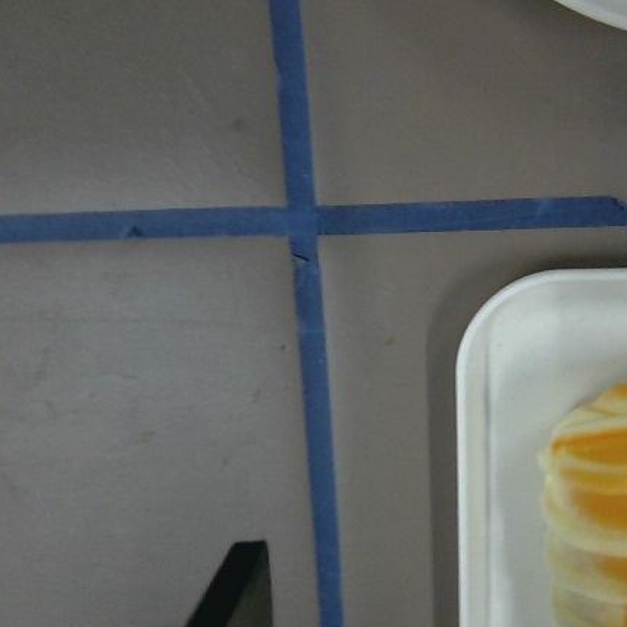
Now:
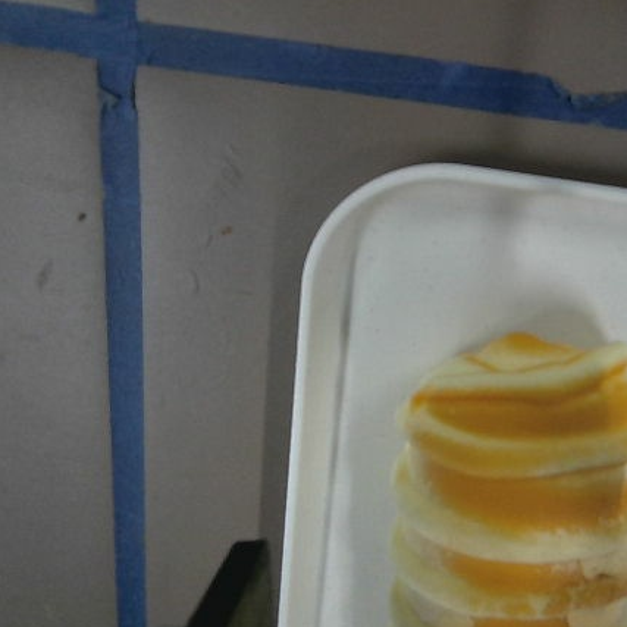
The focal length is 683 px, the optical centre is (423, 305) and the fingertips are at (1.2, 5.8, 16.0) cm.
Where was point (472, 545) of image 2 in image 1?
[618, 548]
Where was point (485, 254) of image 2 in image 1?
[584, 329]
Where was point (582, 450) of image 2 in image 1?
out of view
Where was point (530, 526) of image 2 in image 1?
out of view
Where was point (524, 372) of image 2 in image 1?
out of view
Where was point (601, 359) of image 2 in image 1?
out of view
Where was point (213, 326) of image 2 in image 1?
[385, 414]
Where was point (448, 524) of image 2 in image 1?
[596, 535]
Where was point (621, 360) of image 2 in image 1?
out of view
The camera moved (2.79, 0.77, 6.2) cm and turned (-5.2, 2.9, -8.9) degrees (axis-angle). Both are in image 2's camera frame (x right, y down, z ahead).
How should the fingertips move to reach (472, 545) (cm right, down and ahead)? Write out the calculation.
Same point in image 1: (618, 548)
Lens distortion: small
Without the rotation = (618, 548) rotated by (5.2, -2.9, 8.9) degrees = (543, 501)
Parallax in x = 543 - 472 = 71 px
Pixels from centre = 543 - 423 = 120 px
Depth = (focal length * move right - pixels from centre * move ahead) / parallax = (683 * 2.79 - 120 * 6.2) / 71 = (1905.57 - 744) / 71 = 1161.57 / 71 = 16.4 cm
Right of the camera = (x - centre x) * depth / focal length = (472 - 423) * 16.4 / 683 = 1.2 cm
Down from the camera = (y - centre y) * depth / focal length = (545 - 305) * 16.4 / 683 = 5.8 cm
From the fingertips = (right, down, depth) - fingertips = (1.2, 5.8, 16.4) - (1.2, 5.8, 16.0) = (0.0, 0.0, 0.4) cm
Between the fingers? yes
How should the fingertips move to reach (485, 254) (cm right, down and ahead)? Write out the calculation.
Same point in image 1: (584, 329)
Lens distortion: small
Without the rotation = (584, 329) rotated by (5.2, -2.9, 8.9) degrees = (547, 289)
Parallax in x = 547 - 485 = 62 px
Pixels from centre = 547 - 423 = 124 px
Depth = (focal length * move right - pixels from centre * move ahead) / parallax = (683 * 2.79 - 124 * 6.2) / 62 = (1905.57 - 768.8) / 62 = 1136.77 / 62 = 18.3 cm
Right of the camera = (x - centre x) * depth / focal length = (485 - 423) * 18.3 / 683 = 1.7 cm
Down from the camera = (y - centre y) * depth / focal length = (254 - 305) * 18.3 / 683 = -1.4 cm
From the fingertips = (right, down, depth) - fingertips = (1.7, -1.4, 18.3) - (1.2, 5.8, 16.0) = (0.5, -7.2, 2.3) cm
Between the fingers? no
